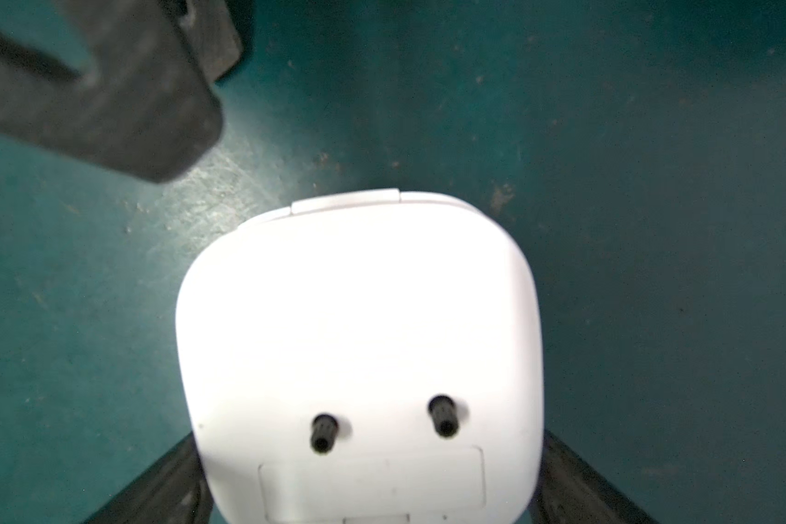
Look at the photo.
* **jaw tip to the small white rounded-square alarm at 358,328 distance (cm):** 4.5
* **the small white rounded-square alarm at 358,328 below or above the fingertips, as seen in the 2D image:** above
